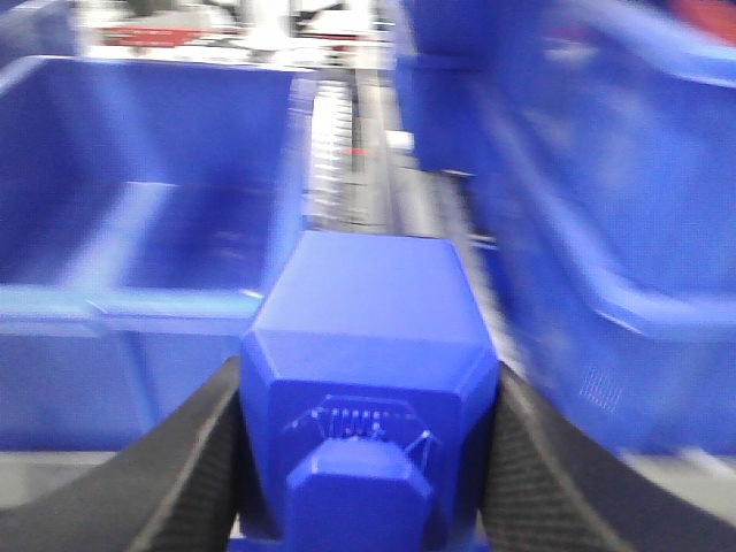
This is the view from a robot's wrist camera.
What's the as-the-crow-flies distance from the brick near (361, 299) to the spot at (676, 280)?
A) 59 centimeters
B) 18 centimeters
C) 10 centimeters
D) 33 centimeters
D) 33 centimeters
From the camera's point of view, which is nearer: the spot at (438, 416) or the brick near (361, 299)?
A) the brick near (361, 299)
B) the spot at (438, 416)
B) the spot at (438, 416)
Work out how far the spot at (676, 280) is from the camera's viewpoint.
A) 13 centimeters
B) 22 centimeters
C) 64 centimeters
D) 37 centimeters
D) 37 centimeters
